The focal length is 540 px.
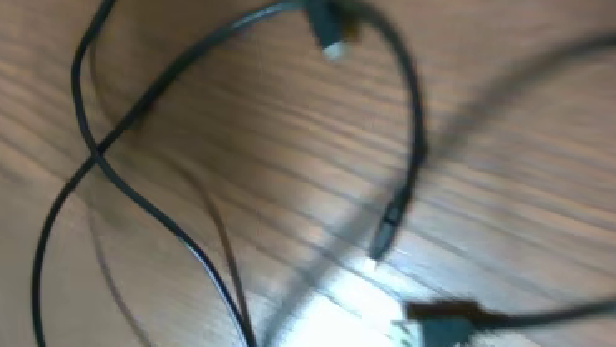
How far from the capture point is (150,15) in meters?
0.278

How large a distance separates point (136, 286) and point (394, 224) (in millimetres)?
153

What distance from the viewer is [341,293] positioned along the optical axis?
246 mm

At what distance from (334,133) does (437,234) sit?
6.3cm

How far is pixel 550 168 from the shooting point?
0.207 meters

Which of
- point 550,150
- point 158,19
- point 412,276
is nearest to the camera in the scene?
point 550,150

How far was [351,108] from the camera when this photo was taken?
0.238 meters

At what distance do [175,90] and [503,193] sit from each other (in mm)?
165

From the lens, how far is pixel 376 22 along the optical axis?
0.758 feet

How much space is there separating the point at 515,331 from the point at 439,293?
0.034 m

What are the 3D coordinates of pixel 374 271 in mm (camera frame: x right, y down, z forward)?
(30, 44, 239)

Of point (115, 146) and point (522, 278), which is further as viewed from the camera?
point (115, 146)

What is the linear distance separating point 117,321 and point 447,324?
18.9 cm

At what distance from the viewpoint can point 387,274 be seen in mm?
236

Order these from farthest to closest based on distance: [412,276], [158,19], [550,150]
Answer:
1. [158,19]
2. [412,276]
3. [550,150]

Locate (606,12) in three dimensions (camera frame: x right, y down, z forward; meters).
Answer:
(0.106, -0.057, 0.196)

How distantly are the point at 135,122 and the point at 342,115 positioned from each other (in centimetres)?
11.7

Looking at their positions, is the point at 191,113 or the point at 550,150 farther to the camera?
the point at 191,113

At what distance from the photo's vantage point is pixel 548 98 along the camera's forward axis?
206mm

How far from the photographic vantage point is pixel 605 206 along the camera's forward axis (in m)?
0.200

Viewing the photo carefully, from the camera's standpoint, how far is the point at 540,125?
207 mm

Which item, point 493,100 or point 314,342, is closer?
point 493,100

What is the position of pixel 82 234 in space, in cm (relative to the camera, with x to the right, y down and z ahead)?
(-13.2, 3.6, 31.1)
